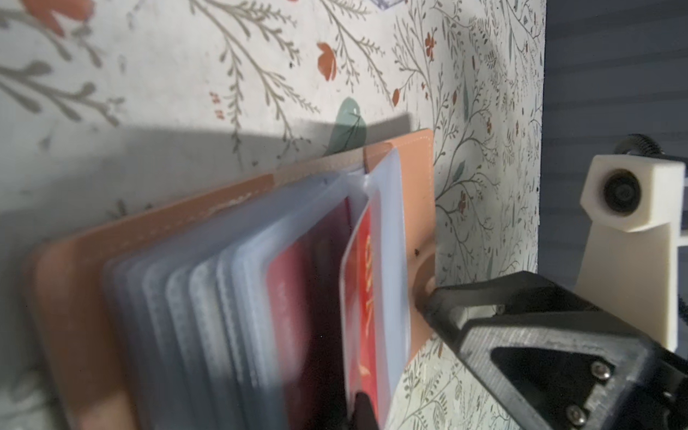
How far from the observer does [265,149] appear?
0.10 m

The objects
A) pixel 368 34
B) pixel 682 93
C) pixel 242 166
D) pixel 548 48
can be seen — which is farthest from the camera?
pixel 548 48

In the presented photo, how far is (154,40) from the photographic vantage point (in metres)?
0.08

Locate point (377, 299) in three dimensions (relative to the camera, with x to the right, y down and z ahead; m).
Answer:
(0.011, 0.026, 0.125)

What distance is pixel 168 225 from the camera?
0.256 ft

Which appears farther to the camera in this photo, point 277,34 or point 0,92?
point 277,34

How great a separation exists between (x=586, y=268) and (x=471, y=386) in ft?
0.50

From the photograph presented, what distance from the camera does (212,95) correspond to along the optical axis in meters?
0.09

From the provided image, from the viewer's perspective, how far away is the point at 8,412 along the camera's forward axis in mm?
62

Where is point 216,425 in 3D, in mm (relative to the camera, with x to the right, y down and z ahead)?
(-23, 36, 68)

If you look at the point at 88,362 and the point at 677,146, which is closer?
the point at 88,362

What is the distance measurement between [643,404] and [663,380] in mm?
14

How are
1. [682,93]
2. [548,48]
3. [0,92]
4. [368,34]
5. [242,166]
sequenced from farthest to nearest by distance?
[548,48] > [682,93] > [368,34] > [242,166] > [0,92]

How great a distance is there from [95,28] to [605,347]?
0.643ft

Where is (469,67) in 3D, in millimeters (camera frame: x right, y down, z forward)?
(89, -98, 257)

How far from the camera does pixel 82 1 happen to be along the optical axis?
66 mm

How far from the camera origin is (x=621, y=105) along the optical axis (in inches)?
22.53

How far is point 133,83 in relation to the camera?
0.244ft

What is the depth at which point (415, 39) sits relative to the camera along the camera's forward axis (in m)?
0.18

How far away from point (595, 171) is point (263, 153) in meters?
0.17

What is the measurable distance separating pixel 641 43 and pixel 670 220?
0.56 metres

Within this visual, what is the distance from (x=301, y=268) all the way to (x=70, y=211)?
0.04 meters

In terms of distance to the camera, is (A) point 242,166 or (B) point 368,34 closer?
(A) point 242,166
